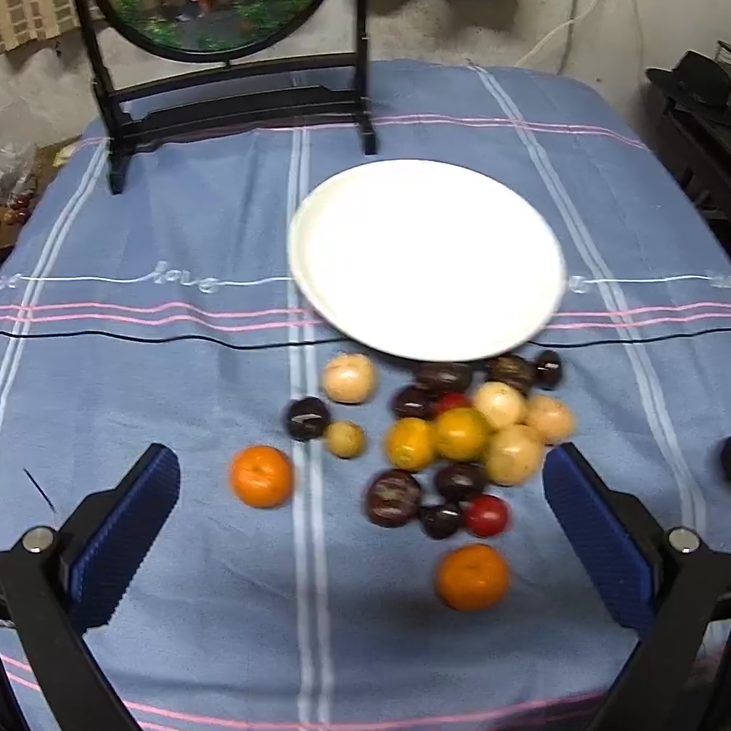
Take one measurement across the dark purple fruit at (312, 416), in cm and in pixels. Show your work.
True size ~ 3.3 cm
Endpoints: (286, 426), (329, 411)
Size in the image = sqrt((329 - 286)**2 + (426 - 411)**2) = 46 px
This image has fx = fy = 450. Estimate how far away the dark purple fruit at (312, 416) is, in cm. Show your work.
Depth = focal length * true size / size in the image = 450 * 3.3 / 46 = 32.3 cm
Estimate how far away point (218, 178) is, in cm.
50.7
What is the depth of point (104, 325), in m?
0.378
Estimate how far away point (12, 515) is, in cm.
26.5
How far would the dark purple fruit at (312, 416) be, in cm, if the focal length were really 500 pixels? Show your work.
Depth = focal length * true size / size in the image = 500 * 3.3 / 46 = 35.9 cm
